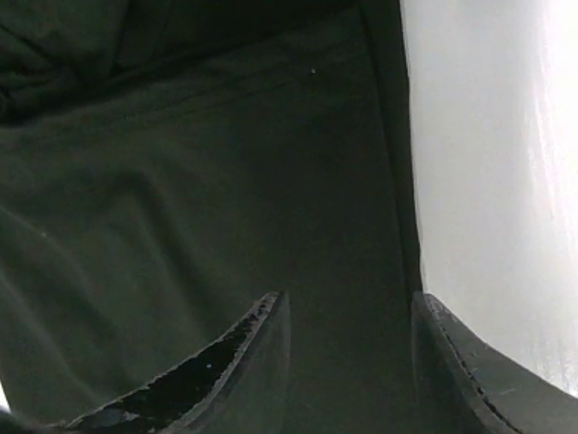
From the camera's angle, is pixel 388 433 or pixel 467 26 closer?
pixel 467 26

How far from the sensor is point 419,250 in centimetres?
22.1

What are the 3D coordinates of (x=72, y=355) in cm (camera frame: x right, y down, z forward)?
(-11.5, 7.3, 32.5)

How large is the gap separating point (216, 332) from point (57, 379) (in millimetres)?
118

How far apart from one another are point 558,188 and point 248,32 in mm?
120

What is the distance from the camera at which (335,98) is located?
0.207 m

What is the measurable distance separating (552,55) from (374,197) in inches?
2.99

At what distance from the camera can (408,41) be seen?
198 millimetres

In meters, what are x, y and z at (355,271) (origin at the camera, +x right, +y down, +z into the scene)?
(0.026, 0.021, 0.230)

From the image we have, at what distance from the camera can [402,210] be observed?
0.708ft

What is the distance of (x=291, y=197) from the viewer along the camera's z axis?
0.229 meters

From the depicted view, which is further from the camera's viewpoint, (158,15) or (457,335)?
(158,15)

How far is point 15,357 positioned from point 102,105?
0.179 metres

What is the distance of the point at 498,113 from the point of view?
193mm

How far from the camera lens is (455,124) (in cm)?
20.1

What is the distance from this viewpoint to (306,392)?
0.266m

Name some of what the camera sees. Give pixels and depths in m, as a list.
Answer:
- black t-shirt [165, 204]: 0.255 m

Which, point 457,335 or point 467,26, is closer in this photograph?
point 457,335
